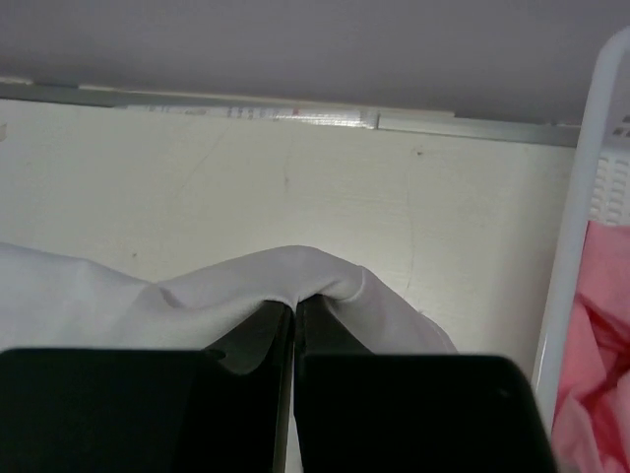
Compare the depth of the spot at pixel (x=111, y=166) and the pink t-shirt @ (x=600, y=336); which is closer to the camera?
the pink t-shirt @ (x=600, y=336)
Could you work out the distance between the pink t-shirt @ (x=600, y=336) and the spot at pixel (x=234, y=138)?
36.0 centimeters
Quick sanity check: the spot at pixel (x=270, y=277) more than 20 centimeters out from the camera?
no
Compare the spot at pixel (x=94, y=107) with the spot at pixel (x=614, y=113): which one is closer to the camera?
the spot at pixel (x=614, y=113)
